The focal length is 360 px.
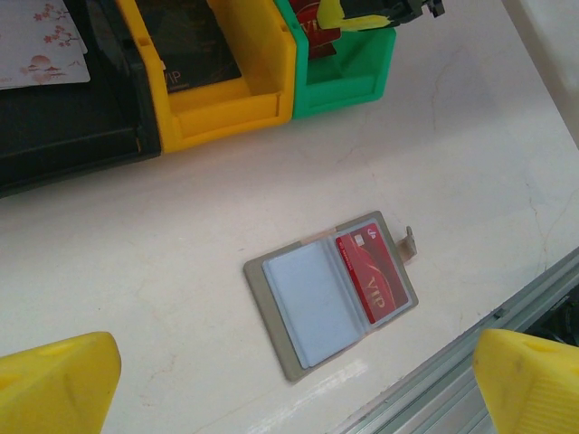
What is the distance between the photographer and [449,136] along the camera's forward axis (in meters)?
0.455

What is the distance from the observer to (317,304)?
1.011 feet

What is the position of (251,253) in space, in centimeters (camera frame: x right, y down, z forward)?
(-3.2, 3.2, 30.3)

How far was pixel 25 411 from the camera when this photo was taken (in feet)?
0.209

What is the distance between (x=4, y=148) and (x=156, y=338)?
0.170 metres

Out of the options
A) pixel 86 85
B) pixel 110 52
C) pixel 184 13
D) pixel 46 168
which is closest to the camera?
pixel 46 168

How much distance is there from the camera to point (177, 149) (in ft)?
0.895

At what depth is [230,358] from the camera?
0.896 feet

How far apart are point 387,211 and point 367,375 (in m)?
0.164

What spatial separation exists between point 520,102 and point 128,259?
1.960 feet

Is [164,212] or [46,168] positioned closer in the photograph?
[46,168]

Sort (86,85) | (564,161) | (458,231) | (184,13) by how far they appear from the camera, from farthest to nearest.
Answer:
(564,161) → (458,231) → (184,13) → (86,85)

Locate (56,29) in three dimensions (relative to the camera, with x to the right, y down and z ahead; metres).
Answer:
(-0.184, -0.148, 0.278)

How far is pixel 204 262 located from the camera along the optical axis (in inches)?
11.21

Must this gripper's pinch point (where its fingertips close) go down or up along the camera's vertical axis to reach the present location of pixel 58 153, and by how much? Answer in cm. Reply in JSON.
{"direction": "up", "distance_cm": 7.5}

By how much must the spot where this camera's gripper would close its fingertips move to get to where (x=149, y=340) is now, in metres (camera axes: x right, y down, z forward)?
(-0.102, 0.054, 0.161)

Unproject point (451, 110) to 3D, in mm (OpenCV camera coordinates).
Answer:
(216, -141, 471)

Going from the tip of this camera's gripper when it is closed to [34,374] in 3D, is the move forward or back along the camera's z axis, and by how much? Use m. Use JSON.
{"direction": "back", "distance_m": 0.025}

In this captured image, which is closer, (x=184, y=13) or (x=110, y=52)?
(x=110, y=52)

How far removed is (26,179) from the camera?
0.222 meters

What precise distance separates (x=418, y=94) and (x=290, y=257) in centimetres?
28.8

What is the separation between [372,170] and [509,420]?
1.056 ft

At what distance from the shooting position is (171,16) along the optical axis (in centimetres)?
32.3

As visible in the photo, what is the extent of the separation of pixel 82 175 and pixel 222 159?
4.43 inches

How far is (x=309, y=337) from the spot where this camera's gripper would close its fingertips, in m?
0.216

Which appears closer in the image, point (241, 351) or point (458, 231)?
point (241, 351)

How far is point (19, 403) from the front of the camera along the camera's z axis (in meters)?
0.062
